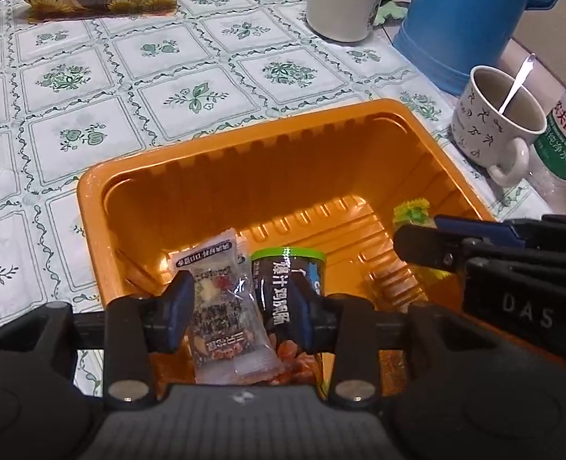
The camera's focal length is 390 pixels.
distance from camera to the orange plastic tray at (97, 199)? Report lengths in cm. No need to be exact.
About 17 cm from the camera.
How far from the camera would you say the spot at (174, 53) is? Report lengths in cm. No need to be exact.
About 34 cm.
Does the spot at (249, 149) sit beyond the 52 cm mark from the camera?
nope
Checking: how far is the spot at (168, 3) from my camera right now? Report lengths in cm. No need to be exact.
The camera is 37 cm from the spot at (168, 3).
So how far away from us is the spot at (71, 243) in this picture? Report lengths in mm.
Approximately 222 mm.
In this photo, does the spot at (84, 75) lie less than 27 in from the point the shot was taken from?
yep
